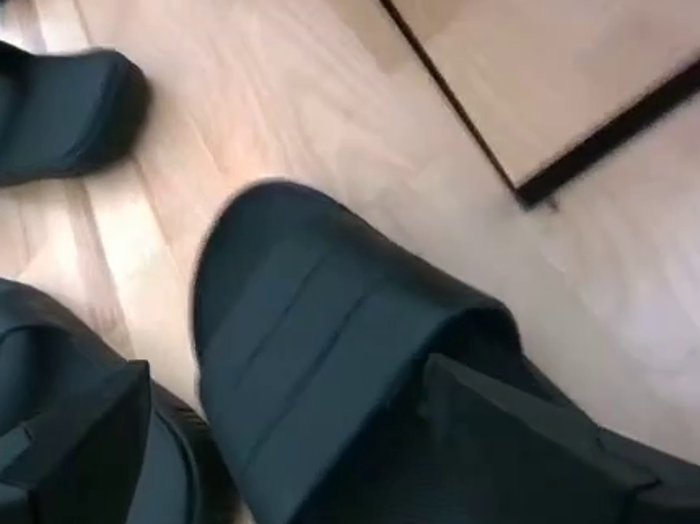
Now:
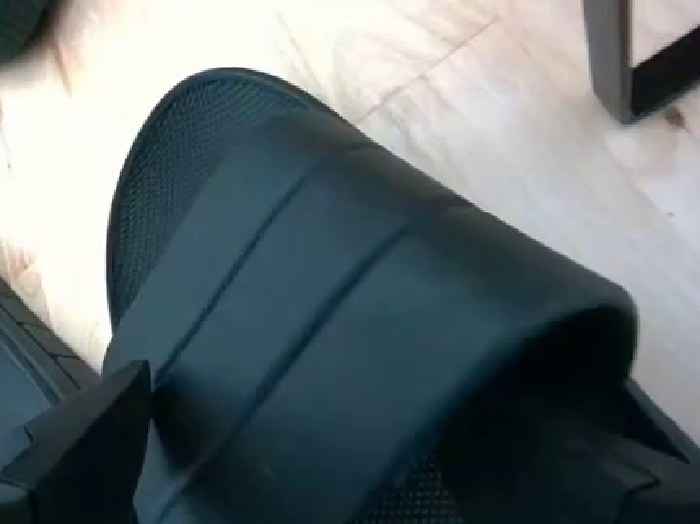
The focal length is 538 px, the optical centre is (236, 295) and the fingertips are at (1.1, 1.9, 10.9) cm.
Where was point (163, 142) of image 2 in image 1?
[230, 231]
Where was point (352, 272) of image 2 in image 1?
[353, 306]
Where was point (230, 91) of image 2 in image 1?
[277, 193]
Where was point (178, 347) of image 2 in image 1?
[242, 372]
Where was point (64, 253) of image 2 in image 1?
[146, 314]
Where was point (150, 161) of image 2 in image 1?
[221, 245]
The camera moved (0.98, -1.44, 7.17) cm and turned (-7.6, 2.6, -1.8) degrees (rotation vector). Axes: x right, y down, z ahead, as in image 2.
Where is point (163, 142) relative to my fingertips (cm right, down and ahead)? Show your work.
In image 1: (230, 231)
Lens distortion: small
Corrected for the turn = (230, 231) rotated by (7.6, -2.6, 1.8) degrees = (208, 156)
Disparity in x = 208 − 163 = 45 px
Pixels from centre = 208 − 236 = -28 px
Depth = (focal length × move right − pixels from centre × move ahead) / disparity = (538 × 0.98 − (-28) × 7.17) / 45 = (527.24 − (-200.76)) / 45 = 728 / 45 = 16.2 cm
Right of the camera = (x − centre x) × depth / focal length = (163 − 236) × 16.2 / 538 = -2.2 cm
Down from the camera = (y − centre y) × depth / focal length = (142 − 295) × 16.2 / 538 = -4.6 cm
Offset = (right, down, depth) − fingertips = (-2.2, -4.6, 16.2) − (1.1, 1.9, 10.9) = (-3.3, -6.5, 5.3) cm
If I closed now, would that point be between the fingertips? no
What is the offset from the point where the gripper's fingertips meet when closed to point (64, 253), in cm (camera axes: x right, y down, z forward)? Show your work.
In image 1: (146, 314)
Lens distortion: small
Corrected for the turn = (146, 314) rotated by (7.6, -2.6, 1.8) degrees = (121, 239)
Disparity in x = 121 − 64 = 57 px
Pixels from centre = 121 − 236 = -115 px
Depth = (focal length × move right − pixels from centre × move ahead) / disparity = (538 × 0.98 − (-115) × 7.17) / 57 = (527.24 − (-824.55)) / 57 = 1351.79 / 57 = 23.7 cm
Right of the camera = (x − centre x) × depth / focal length = (64 − 236) × 23.7 / 538 = -7.6 cm
Down from the camera = (y − centre y) × depth / focal length = (253 − 295) × 23.7 / 538 = -1.9 cm
Offset = (right, down, depth) − fingertips = (-7.6, -1.9, 23.7) − (1.1, 1.9, 10.9) = (-8.7, -3.8, 12.8) cm
If I closed now, would that point be between the fingertips? no
